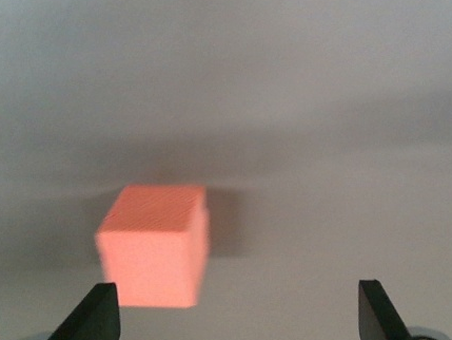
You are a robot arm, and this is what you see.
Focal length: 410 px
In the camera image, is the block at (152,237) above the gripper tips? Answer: Yes.
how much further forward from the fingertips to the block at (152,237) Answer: Something like 3.8 in.
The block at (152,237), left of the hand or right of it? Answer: It's left for the block at (152,237).
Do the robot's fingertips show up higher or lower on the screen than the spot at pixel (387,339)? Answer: In the shot, the robot's fingertips appear higher than the spot at pixel (387,339).
